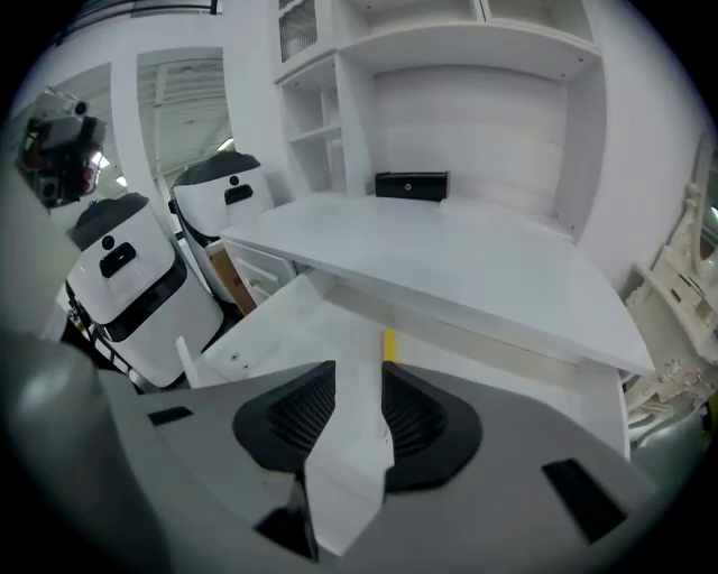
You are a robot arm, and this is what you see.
100 mm: is the spot at pixel (x=465, y=274) farther than that from the camera? (yes/no)
yes
Depth reading at the spot at pixel (x=339, y=341)? Use a full sentence.
Judging by eye, the spot at pixel (x=339, y=341) is 258 mm from the camera.
Does the spot at pixel (x=404, y=174) or the spot at pixel (x=261, y=250) sit farther from the camera? Use a full sentence.
Given the spot at pixel (x=404, y=174) and the spot at pixel (x=261, y=250), the farther one from the lens is the spot at pixel (x=404, y=174).
Camera distance of the spot at pixel (x=237, y=364)? Use a full sentence.
The spot at pixel (x=237, y=364) lies at roughly 198 mm from the camera.
